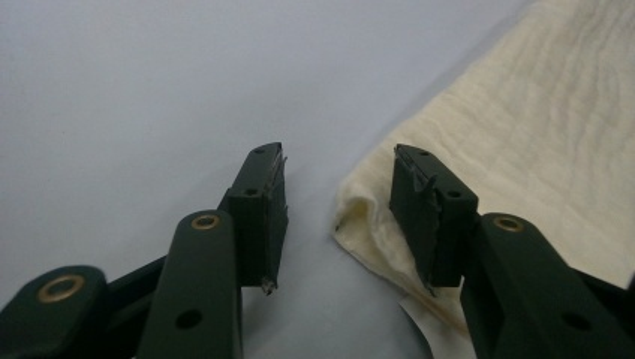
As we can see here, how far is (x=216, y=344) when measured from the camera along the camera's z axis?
47mm

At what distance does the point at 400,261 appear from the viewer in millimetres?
89

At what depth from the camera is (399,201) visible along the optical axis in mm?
93

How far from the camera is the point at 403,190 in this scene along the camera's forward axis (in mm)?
90

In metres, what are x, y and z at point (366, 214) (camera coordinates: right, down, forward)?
(0.014, 0.010, 0.097)

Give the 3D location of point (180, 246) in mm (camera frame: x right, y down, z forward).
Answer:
(-28, 14, 66)

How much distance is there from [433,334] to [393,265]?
0.02 meters

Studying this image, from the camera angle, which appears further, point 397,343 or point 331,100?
point 331,100

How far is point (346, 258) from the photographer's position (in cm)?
9.6

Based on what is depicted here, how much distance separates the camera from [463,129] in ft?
0.44

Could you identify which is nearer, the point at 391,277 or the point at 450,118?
the point at 391,277

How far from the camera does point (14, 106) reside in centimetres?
12.1

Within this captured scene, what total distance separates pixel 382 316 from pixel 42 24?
18.4cm

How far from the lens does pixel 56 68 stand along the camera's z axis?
0.432 ft

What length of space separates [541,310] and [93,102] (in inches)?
5.95

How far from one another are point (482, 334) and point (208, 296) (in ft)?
0.17

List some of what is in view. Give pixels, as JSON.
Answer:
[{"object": "cream cloth", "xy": [524, 141]}]

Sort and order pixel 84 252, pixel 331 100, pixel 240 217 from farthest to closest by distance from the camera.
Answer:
pixel 331 100, pixel 84 252, pixel 240 217
